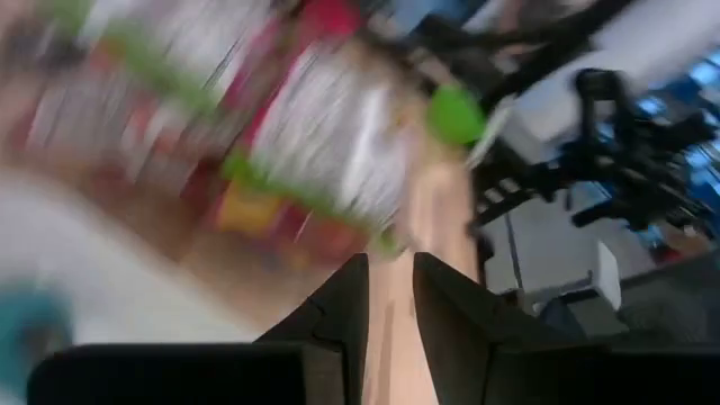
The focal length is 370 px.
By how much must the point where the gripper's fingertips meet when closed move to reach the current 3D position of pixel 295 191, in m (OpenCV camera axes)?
(-0.049, -0.027, 0.104)

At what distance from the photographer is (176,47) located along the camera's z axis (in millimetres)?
174

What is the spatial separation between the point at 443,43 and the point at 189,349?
2.250ft

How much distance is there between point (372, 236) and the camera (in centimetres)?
23.1

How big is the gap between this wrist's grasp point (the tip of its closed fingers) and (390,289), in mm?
266

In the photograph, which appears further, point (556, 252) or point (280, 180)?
point (556, 252)

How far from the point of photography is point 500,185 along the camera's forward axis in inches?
31.30

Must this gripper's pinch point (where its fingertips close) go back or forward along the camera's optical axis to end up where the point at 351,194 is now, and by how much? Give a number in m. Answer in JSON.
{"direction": "forward", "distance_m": 0.107}

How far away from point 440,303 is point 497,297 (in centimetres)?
1.2

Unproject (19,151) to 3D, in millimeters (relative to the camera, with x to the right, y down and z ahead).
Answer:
(-215, -34, 227)

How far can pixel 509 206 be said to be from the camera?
0.826m

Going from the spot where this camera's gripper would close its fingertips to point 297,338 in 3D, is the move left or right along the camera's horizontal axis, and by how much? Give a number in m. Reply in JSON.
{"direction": "left", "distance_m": 0.021}

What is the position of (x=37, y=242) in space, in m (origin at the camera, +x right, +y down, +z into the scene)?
(-0.187, 0.021, 0.207)

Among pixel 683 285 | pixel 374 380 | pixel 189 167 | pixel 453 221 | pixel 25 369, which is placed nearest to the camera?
pixel 25 369

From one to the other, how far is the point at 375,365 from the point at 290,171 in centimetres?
18.9

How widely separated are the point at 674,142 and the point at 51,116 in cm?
85.1

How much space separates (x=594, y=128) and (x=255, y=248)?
76.5 cm

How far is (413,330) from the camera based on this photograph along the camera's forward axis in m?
0.356

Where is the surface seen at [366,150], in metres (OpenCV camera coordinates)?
(0.002, -0.035, 0.227)

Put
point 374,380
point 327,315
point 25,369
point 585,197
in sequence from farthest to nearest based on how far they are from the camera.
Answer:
point 585,197 → point 374,380 → point 25,369 → point 327,315

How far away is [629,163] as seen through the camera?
675mm

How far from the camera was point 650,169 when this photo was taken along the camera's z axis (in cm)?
64.2

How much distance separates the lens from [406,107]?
627 mm

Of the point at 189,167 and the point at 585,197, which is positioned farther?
the point at 585,197

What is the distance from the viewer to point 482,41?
616 millimetres

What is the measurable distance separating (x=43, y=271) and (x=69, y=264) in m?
0.012
